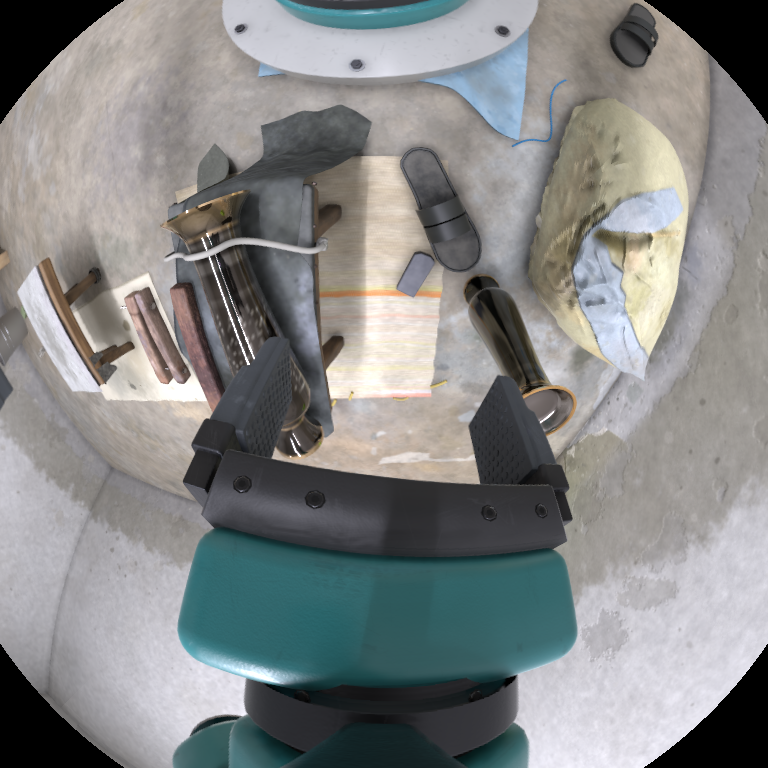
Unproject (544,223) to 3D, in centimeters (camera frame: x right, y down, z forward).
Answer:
(28.1, -28.1, 37.6)

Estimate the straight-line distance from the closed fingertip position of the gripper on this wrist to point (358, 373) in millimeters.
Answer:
568

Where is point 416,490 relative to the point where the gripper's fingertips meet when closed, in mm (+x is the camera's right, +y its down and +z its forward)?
(5, 25, -66)

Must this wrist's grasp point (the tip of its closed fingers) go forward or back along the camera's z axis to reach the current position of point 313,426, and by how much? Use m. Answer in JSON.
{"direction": "forward", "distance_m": 0.261}

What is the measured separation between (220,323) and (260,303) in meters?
0.045

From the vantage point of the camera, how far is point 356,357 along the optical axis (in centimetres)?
66.2

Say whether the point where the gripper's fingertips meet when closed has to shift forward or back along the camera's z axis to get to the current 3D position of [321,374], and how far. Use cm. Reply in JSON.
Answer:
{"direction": "forward", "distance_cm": 24.3}

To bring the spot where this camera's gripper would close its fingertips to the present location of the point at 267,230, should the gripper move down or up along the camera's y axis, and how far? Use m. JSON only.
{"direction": "up", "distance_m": 0.161}

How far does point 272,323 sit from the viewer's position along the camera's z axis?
0.272 metres

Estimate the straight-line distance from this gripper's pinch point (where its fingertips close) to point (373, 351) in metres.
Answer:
0.522

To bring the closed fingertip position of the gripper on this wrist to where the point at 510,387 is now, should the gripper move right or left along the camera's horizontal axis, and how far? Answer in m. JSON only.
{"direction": "right", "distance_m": 0.054}

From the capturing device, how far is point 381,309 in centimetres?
57.1

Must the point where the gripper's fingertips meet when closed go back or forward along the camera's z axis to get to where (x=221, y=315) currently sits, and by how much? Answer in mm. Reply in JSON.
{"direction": "forward", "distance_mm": 101}

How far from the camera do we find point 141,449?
3.978 ft

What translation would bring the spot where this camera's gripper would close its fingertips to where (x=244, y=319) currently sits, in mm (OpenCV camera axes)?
(-137, -64, 110)

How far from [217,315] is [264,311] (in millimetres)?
49

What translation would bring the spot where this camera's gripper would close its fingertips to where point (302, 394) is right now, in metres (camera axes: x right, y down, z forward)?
(-0.100, 0.011, 0.193)

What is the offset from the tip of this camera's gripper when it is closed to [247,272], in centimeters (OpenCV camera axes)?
(-13.2, -10.7, 9.8)

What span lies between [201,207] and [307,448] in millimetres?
321

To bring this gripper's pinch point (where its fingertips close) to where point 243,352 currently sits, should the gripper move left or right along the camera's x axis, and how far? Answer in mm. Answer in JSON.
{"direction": "left", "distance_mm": 145}
